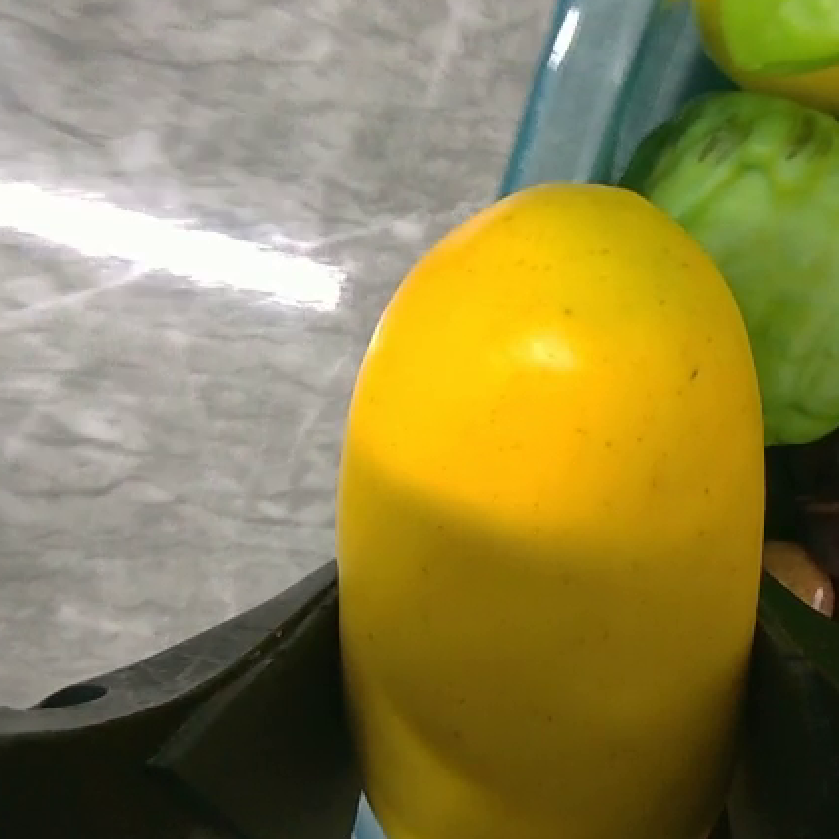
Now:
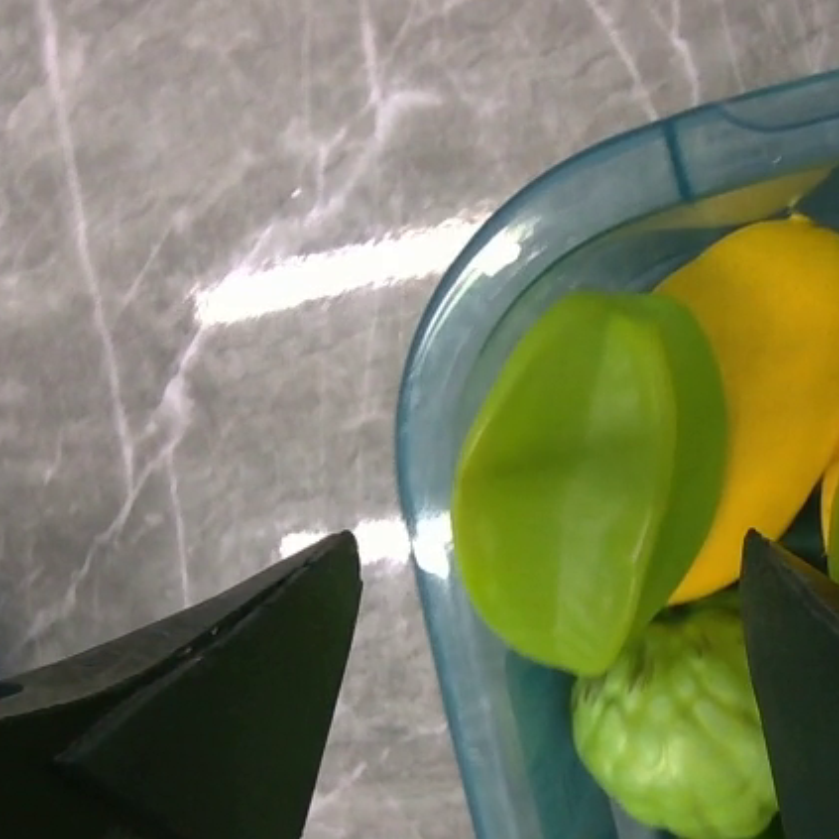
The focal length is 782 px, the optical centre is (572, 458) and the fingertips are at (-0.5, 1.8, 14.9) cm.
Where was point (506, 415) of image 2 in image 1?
out of view
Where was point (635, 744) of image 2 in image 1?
[777, 230]
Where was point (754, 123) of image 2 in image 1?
out of view
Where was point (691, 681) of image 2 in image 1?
out of view
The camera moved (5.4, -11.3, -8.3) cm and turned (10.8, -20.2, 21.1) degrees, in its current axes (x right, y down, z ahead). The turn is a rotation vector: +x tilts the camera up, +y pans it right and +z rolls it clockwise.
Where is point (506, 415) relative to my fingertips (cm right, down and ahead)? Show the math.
Match in image 1: out of view, so can't triangulate
Estimated depth ≈ 16.4 cm
Right of the camera = (x - centre x) · depth / focal length = (506 - 572) · 16.4 / 782 = -1.4 cm
Down from the camera = (y - centre y) · depth / focal length = (415 - 458) · 16.4 / 782 = -0.9 cm
From the fingertips = (right, down, depth) - fingertips = (-1.4, -0.9, 16.4) - (-0.5, 1.8, 14.9) = (-0.9, -2.7, 1.5) cm
Between the fingers? no
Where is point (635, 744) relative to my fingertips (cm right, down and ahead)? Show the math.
Match in image 1: (777, 230)
Lens distortion: small
Without the rotation = (777, 230) rotated by (-10.8, 20.2, -21.1) degrees = (1005, 243)
Disparity in y = 243 - 744 = -501 px
Pixels from centre = 243 - 458 = -215 px
Depth = (focal length · move down - pixels from centre · move ahead) / disparity = (782 · (-11.3) - (-215) · (-8.3)) / (-501) = (-8836.6 - 1784.5) / (-501) = -10621.1 / (-501) = 21.2 cm
Right of the camera = (x - centre x) · depth / focal length = (635 - 572) · 21.2 / 782 = 1.7 cm
Down from the camera = (y - centre y) · depth / focal length = (744 - 458) · 21.2 / 782 = 7.8 cm
From the fingertips = (right, down, depth) - fingertips = (1.7, 7.8, 21.2) - (-0.5, 1.8, 14.9) = (2.2, 6.0, 6.3) cm
Between the fingers? no
